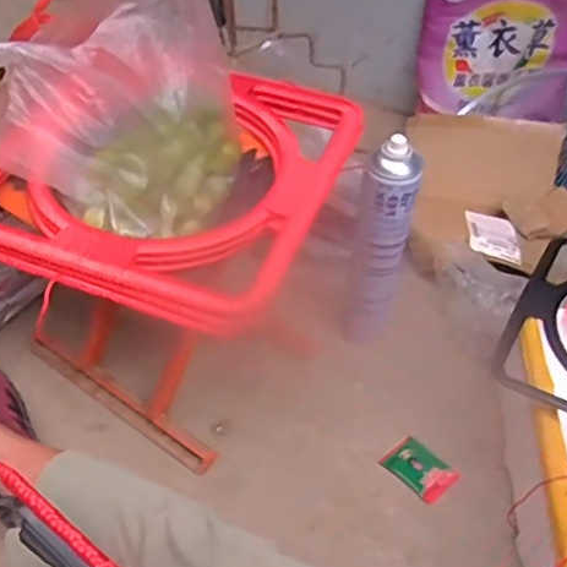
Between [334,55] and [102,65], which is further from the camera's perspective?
[334,55]

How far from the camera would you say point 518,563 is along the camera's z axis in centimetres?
77.6

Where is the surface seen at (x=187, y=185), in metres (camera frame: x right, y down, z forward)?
(-0.096, -0.095, 0.683)

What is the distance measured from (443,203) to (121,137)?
26.34 inches

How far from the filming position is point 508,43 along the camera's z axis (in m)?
1.168

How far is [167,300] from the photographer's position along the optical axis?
0.586 meters

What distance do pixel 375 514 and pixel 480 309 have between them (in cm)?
30.2

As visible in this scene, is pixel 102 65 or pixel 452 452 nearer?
pixel 102 65

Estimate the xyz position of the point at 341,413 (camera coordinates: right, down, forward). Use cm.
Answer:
(7.4, 17.2, 89.2)

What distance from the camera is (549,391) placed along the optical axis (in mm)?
760

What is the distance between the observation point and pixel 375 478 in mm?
848

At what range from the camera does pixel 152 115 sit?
0.656 meters

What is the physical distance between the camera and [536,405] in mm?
773

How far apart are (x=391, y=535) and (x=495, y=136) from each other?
0.657 m

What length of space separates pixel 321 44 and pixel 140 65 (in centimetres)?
77.8

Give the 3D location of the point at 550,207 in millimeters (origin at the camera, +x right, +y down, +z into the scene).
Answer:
(429, -118, 1153)

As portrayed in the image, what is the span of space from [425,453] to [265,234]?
39.6cm

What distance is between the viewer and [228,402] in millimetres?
923

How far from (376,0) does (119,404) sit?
32.94 inches

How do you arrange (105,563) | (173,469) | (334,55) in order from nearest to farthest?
1. (105,563)
2. (173,469)
3. (334,55)

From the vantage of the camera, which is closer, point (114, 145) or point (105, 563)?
point (105, 563)

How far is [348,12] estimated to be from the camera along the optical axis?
1.290 meters

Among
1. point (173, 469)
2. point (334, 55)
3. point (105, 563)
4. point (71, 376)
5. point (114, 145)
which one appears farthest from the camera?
point (334, 55)
